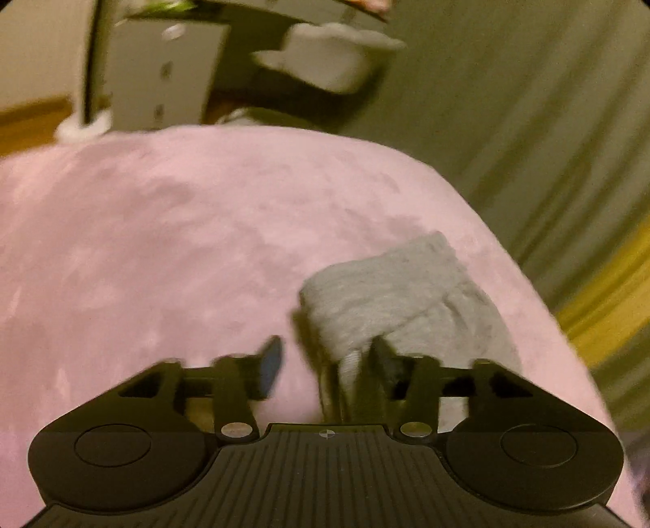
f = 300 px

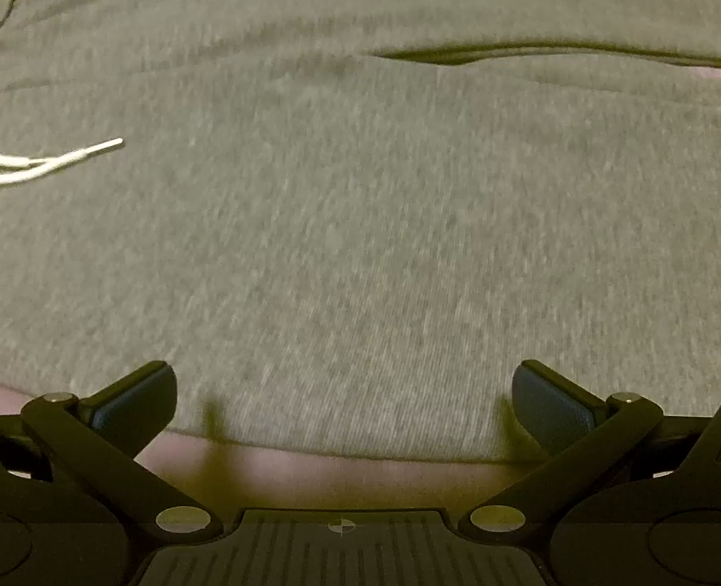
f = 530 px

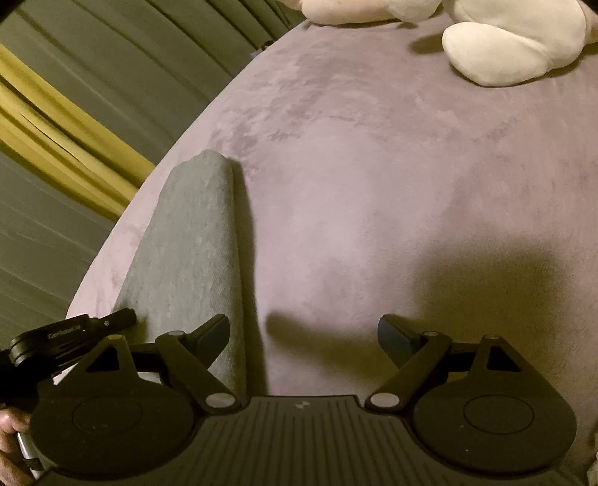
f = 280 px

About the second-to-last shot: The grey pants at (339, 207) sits 0.221 m from the camera.
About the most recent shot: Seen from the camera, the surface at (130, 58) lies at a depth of 0.707 m.
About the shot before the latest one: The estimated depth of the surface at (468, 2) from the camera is 0.309 m.
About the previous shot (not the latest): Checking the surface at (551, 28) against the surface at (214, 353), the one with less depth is the surface at (214, 353).
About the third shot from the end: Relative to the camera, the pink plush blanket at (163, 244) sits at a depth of 0.189 m.
